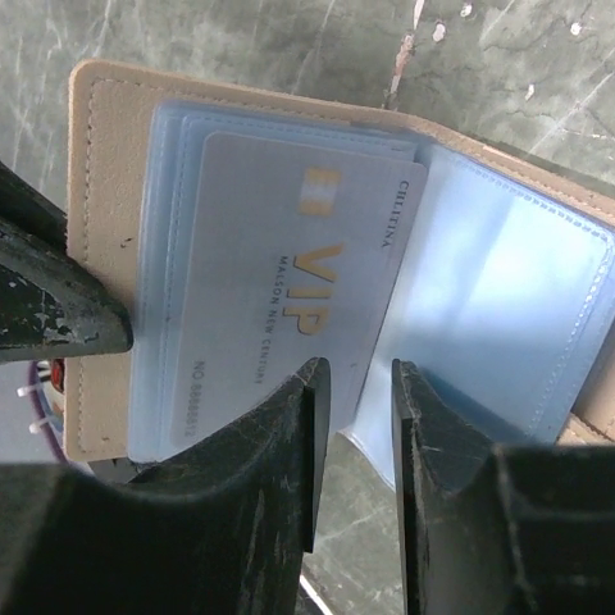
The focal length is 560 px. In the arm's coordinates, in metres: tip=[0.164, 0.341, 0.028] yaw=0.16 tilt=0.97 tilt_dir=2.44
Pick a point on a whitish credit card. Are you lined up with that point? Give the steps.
Whitish credit card: pixel (305, 212)
Spot straight below the gripper: (408, 359)
Gap right in the picture ≈ 0.002 m
Gap up in the picture ≈ 0.043 m
Picture right, in the arm's axes = (cos(yaw), sin(yaw)) = (cos(0.16), sin(0.16)) = (0.987, 0.159)
Picture up, in the arm's axes = (-sin(yaw), cos(yaw)) = (-0.159, 0.987)
Move = gap right × picture right + gap up × picture up = 0.002 × (0.987, 0.159) + 0.043 × (-0.159, 0.987) = (-0.005, 0.043) m
New position = tip + move = (0.164, 0.341) + (-0.005, 0.043) = (0.159, 0.384) m
Length of the move = √((-0.005)² + 0.043²) = 0.043 m
Lined up (within 0.02 m)? 0.043 ≥ 0.02, so no
